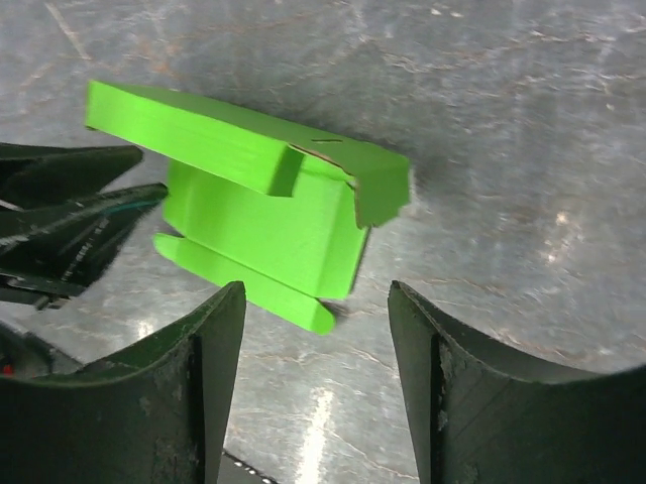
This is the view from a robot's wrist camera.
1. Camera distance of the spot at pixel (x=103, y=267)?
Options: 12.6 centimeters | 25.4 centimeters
25.4 centimeters
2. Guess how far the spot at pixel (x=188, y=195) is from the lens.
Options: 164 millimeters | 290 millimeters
290 millimeters
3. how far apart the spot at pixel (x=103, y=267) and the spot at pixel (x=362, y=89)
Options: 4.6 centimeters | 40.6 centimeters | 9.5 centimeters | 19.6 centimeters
19.6 centimeters
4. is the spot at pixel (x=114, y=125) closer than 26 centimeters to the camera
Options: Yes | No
Yes
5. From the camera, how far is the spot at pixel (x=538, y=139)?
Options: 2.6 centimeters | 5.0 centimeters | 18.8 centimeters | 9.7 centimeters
18.8 centimeters
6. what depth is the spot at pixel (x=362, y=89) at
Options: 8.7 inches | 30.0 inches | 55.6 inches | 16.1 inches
8.7 inches
